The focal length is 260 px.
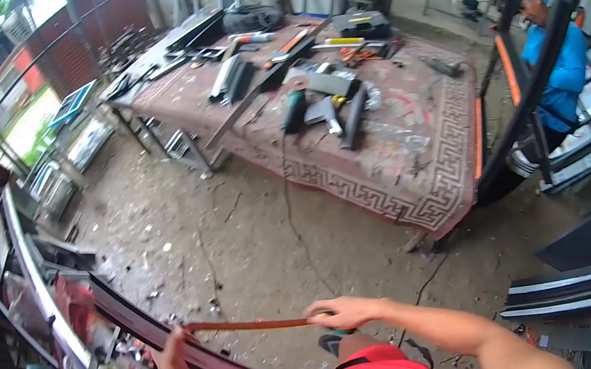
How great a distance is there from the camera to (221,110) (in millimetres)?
1094

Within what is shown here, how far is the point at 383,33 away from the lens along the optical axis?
4.312ft

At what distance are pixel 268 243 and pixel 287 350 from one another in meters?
0.652

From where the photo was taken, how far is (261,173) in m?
1.820

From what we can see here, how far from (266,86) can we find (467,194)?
0.959m

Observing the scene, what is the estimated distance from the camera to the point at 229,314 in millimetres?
1308

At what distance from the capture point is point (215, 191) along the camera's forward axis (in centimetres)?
175.0

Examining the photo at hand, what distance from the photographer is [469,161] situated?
0.830 m

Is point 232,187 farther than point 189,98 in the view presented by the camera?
Yes

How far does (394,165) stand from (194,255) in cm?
131.1

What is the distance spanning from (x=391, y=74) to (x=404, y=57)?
0.213 m

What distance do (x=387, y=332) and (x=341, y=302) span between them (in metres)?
1.002

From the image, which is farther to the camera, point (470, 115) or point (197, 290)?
point (197, 290)

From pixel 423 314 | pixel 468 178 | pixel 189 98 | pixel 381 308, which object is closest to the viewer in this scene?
pixel 423 314

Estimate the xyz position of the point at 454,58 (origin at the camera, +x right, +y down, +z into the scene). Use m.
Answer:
(0.920, -0.786, 1.201)

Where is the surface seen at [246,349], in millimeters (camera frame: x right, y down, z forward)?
(-299, 918, 1225)

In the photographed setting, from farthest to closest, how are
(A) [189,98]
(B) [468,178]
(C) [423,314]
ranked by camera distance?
1. (A) [189,98]
2. (B) [468,178]
3. (C) [423,314]

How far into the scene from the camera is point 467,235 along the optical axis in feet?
4.474

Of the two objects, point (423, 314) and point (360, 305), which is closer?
point (423, 314)

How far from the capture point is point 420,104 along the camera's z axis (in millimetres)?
1012

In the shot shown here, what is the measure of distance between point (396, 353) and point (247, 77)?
4.274ft

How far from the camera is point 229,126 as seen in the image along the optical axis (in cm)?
104.3

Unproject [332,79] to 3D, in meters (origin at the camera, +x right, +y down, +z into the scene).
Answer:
(0.157, -0.478, 1.100)
